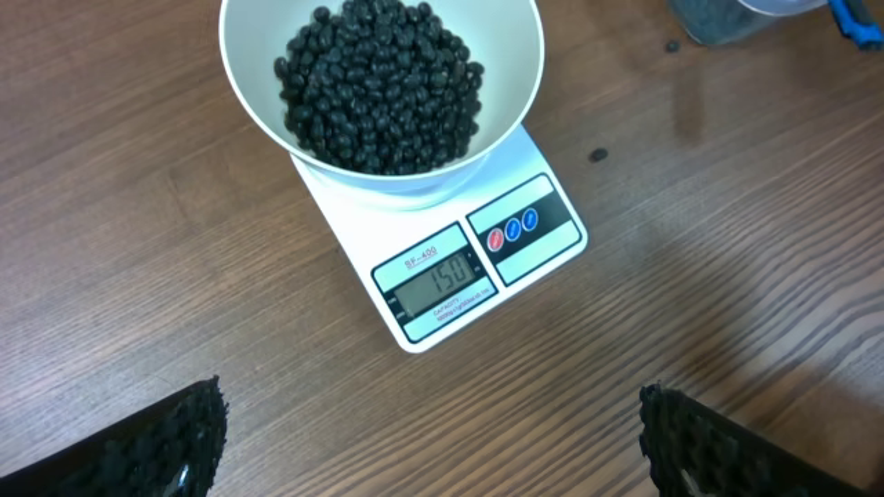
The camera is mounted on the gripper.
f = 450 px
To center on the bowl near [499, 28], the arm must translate right.
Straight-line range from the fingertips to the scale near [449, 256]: 20 centimetres.
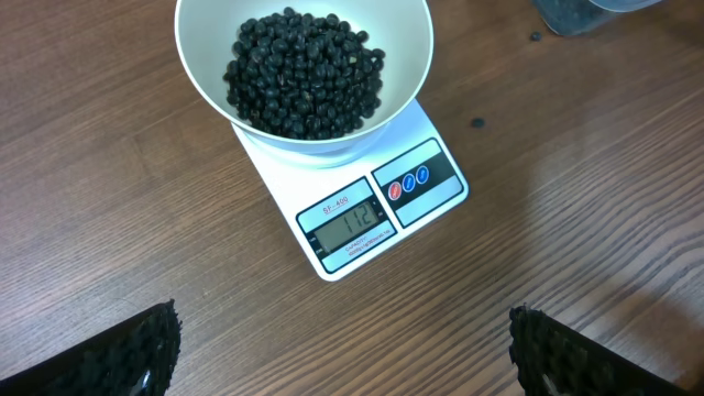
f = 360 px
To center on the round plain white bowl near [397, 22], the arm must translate right.
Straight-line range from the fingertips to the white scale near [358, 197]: 20 centimetres.
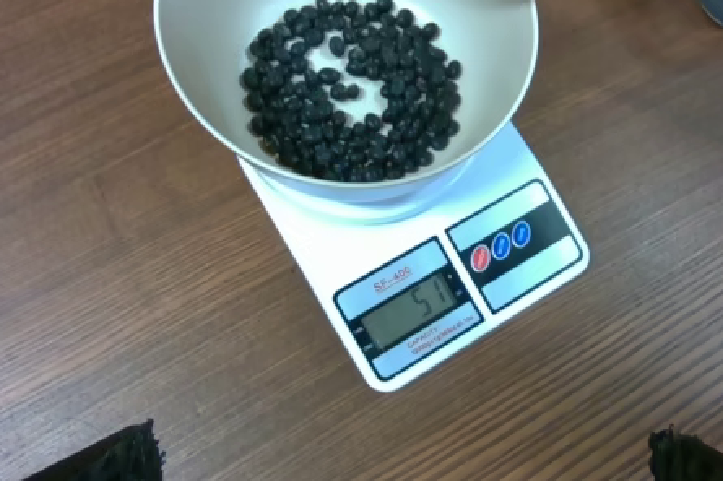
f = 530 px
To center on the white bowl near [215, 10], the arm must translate left.
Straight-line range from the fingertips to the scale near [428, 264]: 20 centimetres.
